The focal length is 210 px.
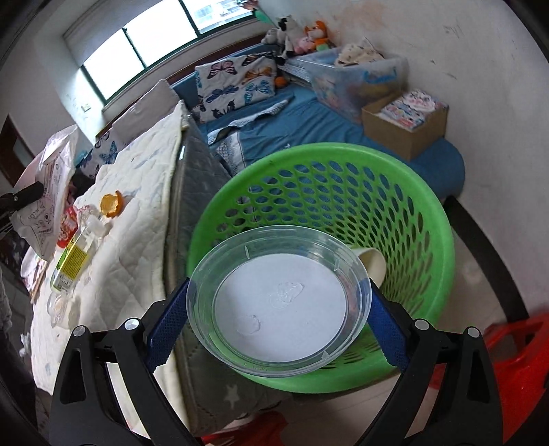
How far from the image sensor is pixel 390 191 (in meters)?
0.23

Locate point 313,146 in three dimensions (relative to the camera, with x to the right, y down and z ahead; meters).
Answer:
(0.048, -0.099, 0.263)

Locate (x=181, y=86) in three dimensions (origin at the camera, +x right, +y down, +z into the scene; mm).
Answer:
(-725, -1023, 1250)

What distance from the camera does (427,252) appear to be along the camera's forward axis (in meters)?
0.17

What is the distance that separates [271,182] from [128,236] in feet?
0.71

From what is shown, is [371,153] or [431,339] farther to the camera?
[371,153]

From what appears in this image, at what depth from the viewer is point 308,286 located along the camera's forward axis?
10.9 cm

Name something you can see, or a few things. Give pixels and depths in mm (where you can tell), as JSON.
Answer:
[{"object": "green basket", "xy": [429, 220], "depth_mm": 167}, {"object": "paper cup", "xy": [372, 264], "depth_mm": 295}, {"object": "clear plastic lid", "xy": [280, 300]}]

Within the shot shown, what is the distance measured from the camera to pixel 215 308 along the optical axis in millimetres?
105

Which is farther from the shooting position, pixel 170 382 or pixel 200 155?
pixel 200 155

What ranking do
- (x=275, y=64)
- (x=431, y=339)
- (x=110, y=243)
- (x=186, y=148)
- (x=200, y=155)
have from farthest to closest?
(x=275, y=64) → (x=200, y=155) → (x=186, y=148) → (x=110, y=243) → (x=431, y=339)

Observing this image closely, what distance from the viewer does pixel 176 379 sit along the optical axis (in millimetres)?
113

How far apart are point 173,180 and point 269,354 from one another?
0.28m

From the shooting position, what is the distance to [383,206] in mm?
257

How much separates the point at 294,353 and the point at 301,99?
1201 mm

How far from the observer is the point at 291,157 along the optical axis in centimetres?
27.3

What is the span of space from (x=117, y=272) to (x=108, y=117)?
2.60 m

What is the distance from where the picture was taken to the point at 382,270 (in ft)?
0.96
